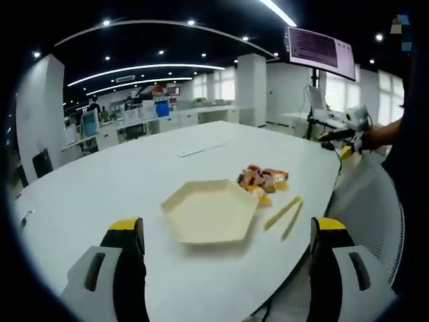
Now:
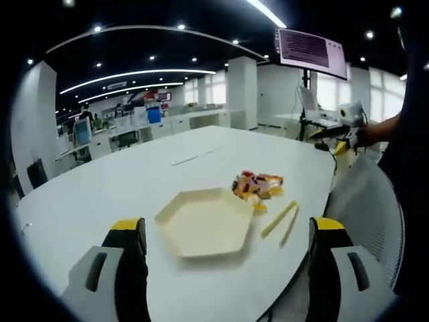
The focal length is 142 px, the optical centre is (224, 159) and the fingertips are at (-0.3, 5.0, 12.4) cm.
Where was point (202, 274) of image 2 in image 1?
[204, 262]
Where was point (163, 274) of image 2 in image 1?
[166, 259]
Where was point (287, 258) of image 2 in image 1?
[288, 251]
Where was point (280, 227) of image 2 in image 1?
[282, 220]
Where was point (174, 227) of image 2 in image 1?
[180, 214]
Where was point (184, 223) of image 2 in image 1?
[190, 211]
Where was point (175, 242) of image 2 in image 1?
[180, 229]
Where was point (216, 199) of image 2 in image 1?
[222, 190]
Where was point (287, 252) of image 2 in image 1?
[289, 245]
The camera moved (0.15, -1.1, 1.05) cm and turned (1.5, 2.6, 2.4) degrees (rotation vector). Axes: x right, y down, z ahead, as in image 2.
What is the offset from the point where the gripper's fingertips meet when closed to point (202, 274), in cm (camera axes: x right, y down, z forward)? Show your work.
In image 1: (204, 262)
Lens distortion: too large to triangulate
Depth ≈ 18.1 cm
Right of the camera ≈ -3.8 cm
Down from the camera ≈ 19.8 cm
Offset = (right, down, depth) − fingertips = (-3.8, 19.8, 18.1) − (-0.3, 5.0, 12.4) = (-3.5, 14.8, 5.7) cm
Between the fingers? no
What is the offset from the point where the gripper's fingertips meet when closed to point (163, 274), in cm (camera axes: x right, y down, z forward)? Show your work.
In image 1: (166, 259)
Lens distortion: too large to triangulate
Depth ≈ 17.2 cm
Right of the camera ≈ -10.8 cm
Down from the camera ≈ 20.4 cm
Offset = (right, down, depth) − fingertips = (-10.8, 20.4, 17.2) − (-0.3, 5.0, 12.4) = (-10.5, 15.4, 4.8) cm
Between the fingers? no
